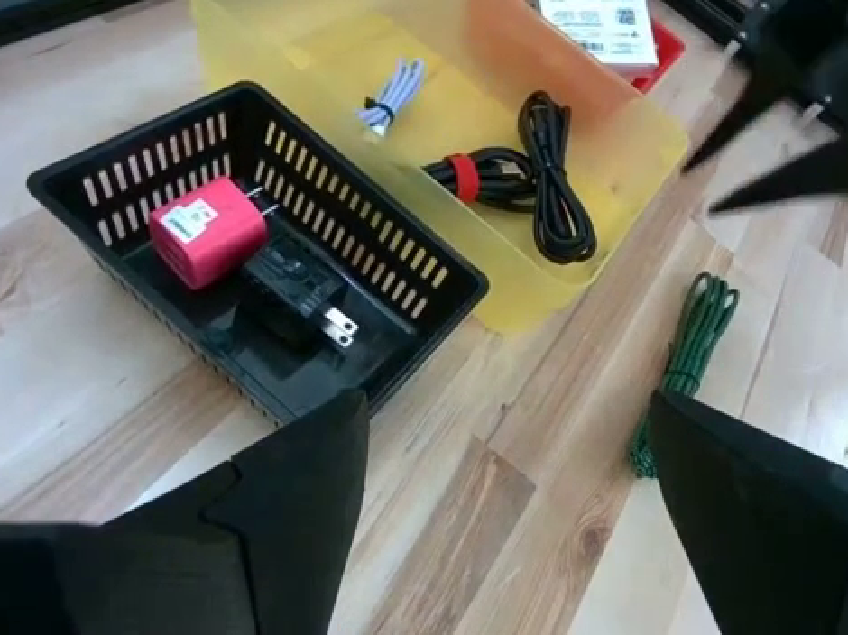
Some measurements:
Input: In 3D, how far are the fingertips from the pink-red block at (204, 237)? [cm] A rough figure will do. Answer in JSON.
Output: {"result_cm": 19}
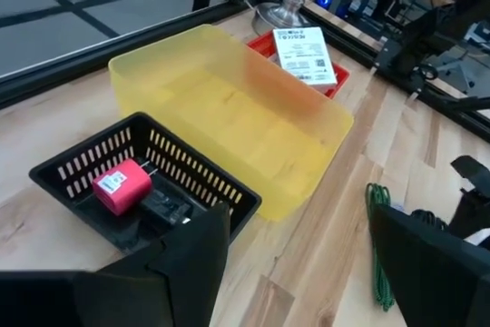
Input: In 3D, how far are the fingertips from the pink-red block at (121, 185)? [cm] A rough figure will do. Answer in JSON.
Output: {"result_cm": 21}
